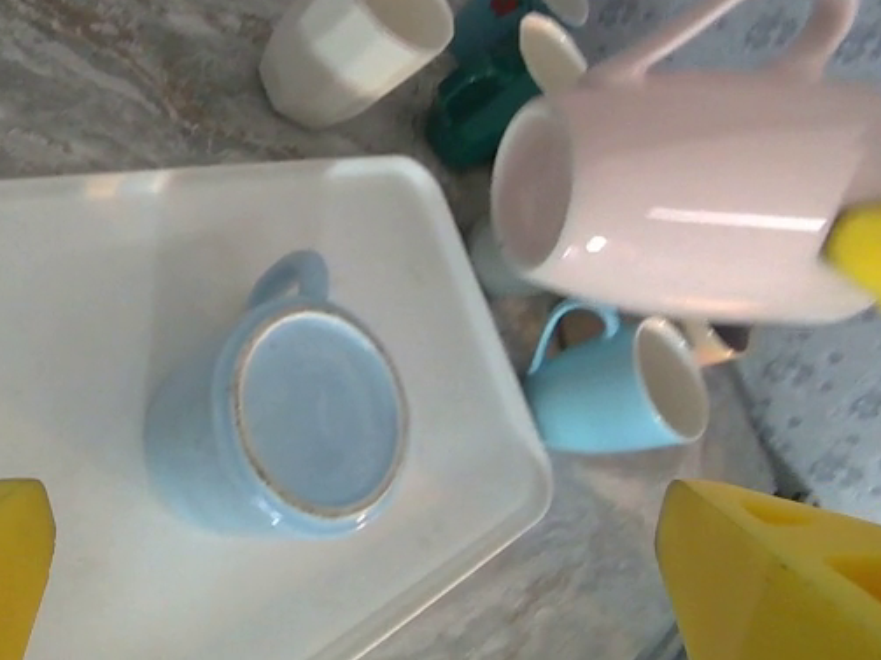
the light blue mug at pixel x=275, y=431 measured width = 11.6 cm
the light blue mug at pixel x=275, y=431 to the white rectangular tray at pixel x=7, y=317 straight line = 13.4 cm
